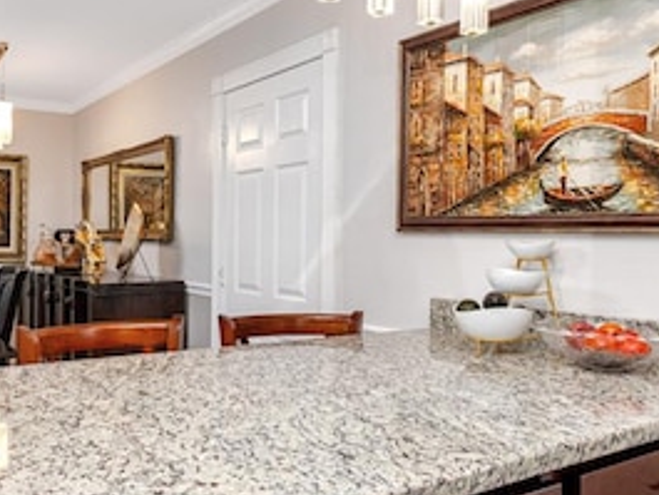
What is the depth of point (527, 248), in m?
1.990
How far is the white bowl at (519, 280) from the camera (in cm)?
193.4
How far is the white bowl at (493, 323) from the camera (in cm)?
172.0
